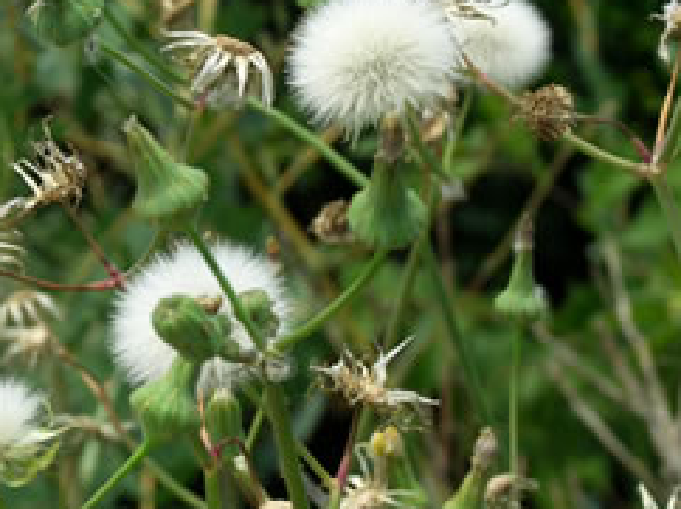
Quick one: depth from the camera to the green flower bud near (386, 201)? Its depth is about 37.6 centimetres.
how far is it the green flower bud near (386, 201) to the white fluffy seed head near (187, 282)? Roughly 3.0 centimetres in a straight line.
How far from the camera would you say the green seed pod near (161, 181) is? The green seed pod near (161, 181) sits about 37.0 centimetres away.
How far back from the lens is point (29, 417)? 39.1 centimetres.
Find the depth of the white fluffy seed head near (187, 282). That's 38.4 centimetres.
